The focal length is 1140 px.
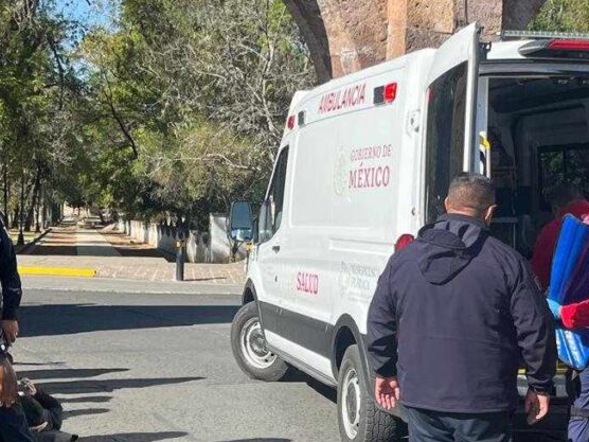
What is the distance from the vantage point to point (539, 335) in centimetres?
459

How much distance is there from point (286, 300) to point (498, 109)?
2.22m

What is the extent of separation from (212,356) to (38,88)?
1793 centimetres

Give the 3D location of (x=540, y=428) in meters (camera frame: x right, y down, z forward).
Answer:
(1.36, 1.15, 6.24)

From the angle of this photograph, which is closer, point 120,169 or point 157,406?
point 157,406

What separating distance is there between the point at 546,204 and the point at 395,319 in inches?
159

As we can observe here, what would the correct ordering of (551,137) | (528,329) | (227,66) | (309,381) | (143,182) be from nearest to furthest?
(528,329) → (551,137) → (309,381) → (227,66) → (143,182)

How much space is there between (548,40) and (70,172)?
114ft

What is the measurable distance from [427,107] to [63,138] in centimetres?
2803

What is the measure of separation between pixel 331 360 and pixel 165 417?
1621mm

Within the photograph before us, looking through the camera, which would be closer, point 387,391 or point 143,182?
point 387,391

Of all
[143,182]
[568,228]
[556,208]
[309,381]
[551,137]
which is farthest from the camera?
[143,182]

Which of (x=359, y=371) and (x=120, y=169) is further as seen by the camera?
(x=120, y=169)

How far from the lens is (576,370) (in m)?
5.96

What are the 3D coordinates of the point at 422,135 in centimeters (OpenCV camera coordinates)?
(73, -49, 654)

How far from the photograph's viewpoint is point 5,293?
6.67 m

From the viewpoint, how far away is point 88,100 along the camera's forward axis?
3395 centimetres

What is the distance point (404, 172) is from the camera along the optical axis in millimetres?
6666

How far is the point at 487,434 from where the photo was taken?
457cm

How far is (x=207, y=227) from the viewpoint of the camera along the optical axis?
35.0 meters

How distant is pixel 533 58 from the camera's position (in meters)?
6.30

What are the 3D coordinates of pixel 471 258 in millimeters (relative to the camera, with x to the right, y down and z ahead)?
(728, 152, 4651)

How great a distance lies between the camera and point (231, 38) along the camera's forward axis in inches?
1071
